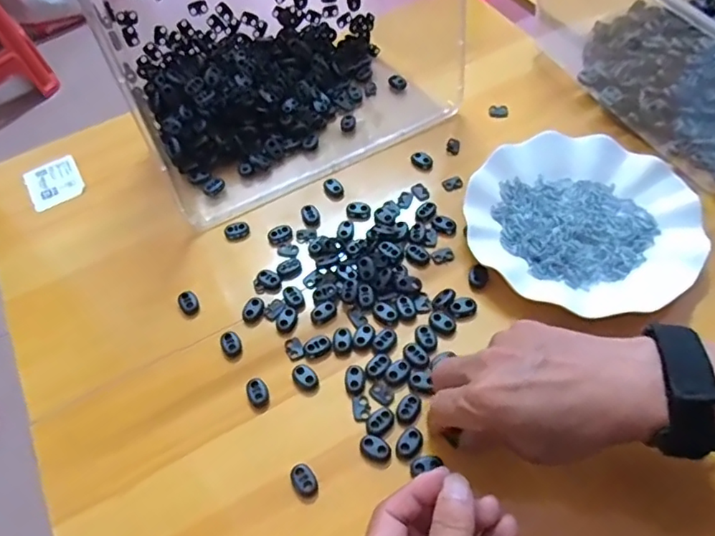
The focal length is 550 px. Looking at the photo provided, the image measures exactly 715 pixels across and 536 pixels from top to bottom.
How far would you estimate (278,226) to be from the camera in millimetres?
493

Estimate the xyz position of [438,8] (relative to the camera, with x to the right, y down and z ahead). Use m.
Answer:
(0.088, -0.283, 0.606)

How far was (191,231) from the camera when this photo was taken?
498 mm

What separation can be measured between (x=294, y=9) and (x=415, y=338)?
0.359m

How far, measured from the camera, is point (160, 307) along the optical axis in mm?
451

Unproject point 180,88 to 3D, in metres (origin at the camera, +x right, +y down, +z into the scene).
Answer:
(-0.166, -0.168, 0.512)

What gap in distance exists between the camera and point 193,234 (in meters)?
0.496

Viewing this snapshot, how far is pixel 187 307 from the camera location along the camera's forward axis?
1.467ft

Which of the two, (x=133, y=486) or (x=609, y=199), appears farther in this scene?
(x=609, y=199)

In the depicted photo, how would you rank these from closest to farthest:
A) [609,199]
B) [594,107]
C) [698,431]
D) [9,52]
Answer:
[698,431], [609,199], [594,107], [9,52]

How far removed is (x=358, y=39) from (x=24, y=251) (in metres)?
0.400

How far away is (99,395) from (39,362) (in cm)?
5.8

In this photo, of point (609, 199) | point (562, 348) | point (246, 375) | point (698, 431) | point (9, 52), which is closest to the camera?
point (698, 431)

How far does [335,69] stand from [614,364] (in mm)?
416

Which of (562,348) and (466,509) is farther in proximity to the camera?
(562,348)

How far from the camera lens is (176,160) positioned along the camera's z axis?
1.695ft

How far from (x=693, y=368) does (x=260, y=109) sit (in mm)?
411

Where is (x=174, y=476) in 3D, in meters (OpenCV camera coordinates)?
(-0.123, 0.140, 0.367)

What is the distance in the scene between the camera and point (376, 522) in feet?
1.027

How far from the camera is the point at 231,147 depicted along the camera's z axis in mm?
521

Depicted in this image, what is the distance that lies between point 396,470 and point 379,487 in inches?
0.63

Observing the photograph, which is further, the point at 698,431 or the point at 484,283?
the point at 484,283

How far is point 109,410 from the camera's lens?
1.273 feet
